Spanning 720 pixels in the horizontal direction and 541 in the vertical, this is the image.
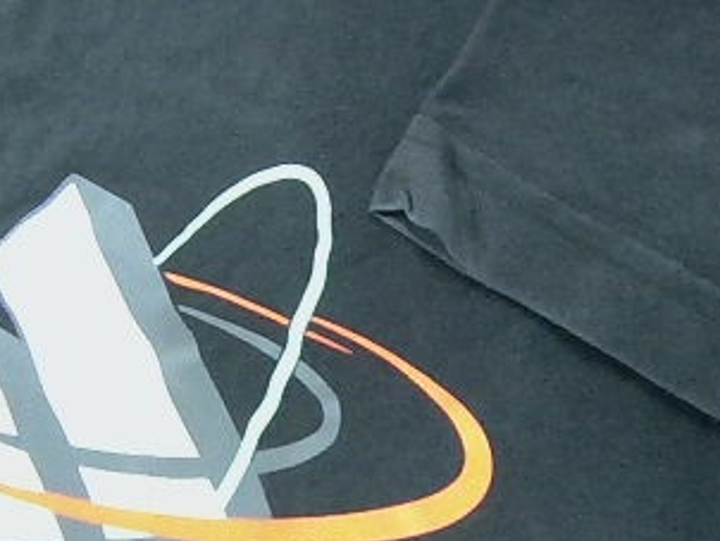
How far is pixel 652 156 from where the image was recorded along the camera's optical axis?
245 mm

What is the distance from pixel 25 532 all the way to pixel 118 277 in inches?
3.00

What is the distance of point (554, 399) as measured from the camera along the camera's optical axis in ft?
0.82

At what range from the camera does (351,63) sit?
0.932 ft

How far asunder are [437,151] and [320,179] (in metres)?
0.03

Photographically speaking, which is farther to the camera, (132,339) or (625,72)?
(132,339)

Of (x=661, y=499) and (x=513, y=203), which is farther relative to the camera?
(x=513, y=203)

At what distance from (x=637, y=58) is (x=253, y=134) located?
101mm

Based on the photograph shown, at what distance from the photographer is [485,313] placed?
26.0cm

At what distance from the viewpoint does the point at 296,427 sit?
0.28m

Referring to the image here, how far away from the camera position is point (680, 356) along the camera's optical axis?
0.24 meters

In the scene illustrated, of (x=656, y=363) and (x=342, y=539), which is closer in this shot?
(x=656, y=363)

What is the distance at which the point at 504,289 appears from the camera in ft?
0.84

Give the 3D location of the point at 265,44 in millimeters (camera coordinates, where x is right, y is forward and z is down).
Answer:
(-24, 295, -59)

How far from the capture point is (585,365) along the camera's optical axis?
0.814 feet

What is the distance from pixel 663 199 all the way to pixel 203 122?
0.12 m

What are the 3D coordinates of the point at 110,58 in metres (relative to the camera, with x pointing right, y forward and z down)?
(-0.069, 0.315, -0.058)

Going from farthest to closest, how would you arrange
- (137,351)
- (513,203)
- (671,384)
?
(137,351) → (513,203) → (671,384)

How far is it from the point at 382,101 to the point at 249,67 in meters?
0.04

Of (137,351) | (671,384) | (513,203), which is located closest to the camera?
(671,384)

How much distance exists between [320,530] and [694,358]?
10.1cm

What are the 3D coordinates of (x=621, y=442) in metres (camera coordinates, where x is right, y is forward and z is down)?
(0.058, 0.242, 0.038)

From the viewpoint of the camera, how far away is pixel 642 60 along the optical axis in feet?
0.82
